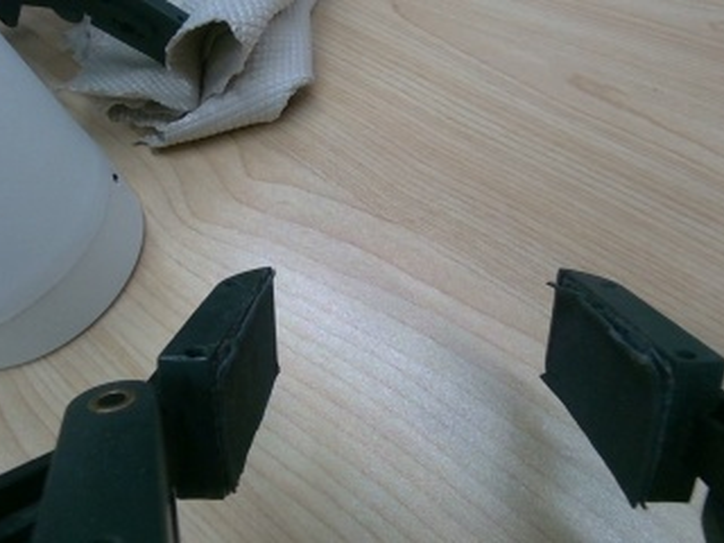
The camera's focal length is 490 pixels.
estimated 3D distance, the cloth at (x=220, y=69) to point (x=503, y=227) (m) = 0.119
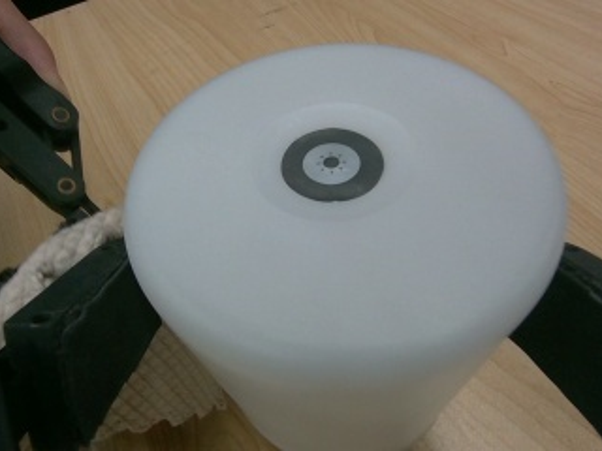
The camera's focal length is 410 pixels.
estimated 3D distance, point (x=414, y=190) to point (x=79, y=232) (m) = 0.092
